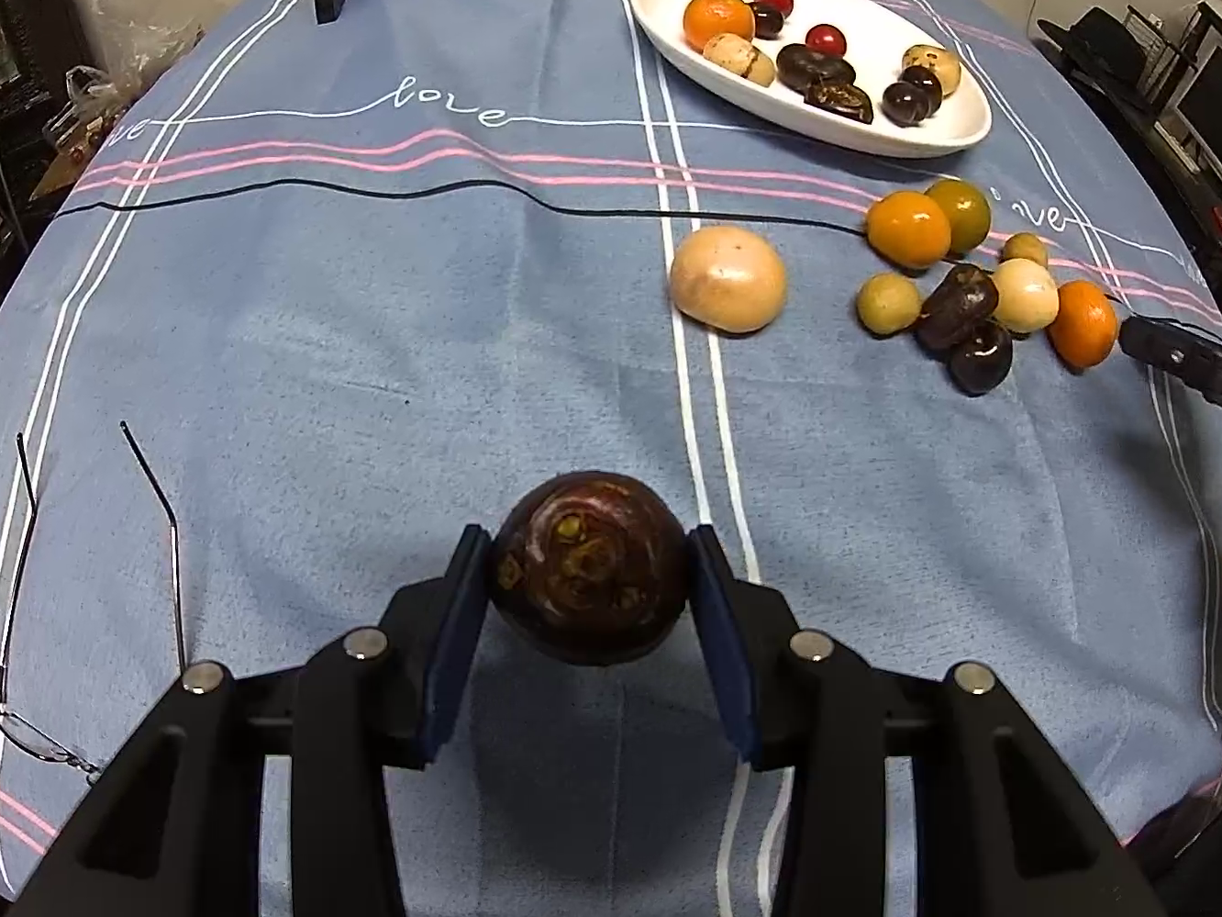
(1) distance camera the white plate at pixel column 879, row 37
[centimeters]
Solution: Its depth is about 33.9 cm.
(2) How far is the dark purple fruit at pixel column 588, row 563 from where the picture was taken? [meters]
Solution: 0.105 m from the camera.
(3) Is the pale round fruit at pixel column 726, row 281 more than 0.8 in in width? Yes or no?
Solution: Yes.
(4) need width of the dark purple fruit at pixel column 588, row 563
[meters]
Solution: It measures about 0.040 m.
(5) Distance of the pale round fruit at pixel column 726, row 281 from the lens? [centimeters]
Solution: Somewhere near 19.7 cm.
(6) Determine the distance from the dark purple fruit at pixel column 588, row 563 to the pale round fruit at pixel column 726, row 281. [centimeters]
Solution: Around 12.8 cm, point to point.
